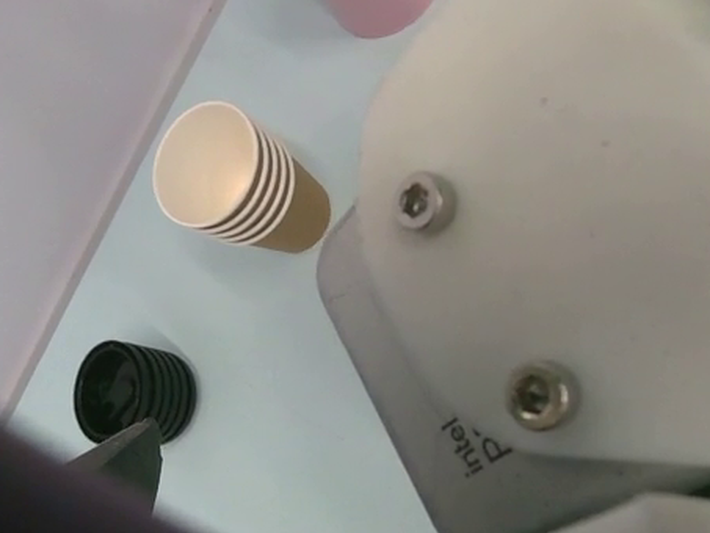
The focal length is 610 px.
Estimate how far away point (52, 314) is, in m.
0.687
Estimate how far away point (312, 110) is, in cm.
54.3
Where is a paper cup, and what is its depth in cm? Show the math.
Location: (209, 159)
Opposite edges: (179, 223), (237, 108)
Apparent size = √((237 − 179)² + (223 − 108)²) = 129 px
Real size ≈ 8.8 cm
Depth = focal length × real size ÷ apparent size = 610 × 8.8 ÷ 129 = 41.6 cm
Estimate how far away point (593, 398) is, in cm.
5.0
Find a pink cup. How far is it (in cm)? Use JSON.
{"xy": [376, 3], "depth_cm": 47.8}
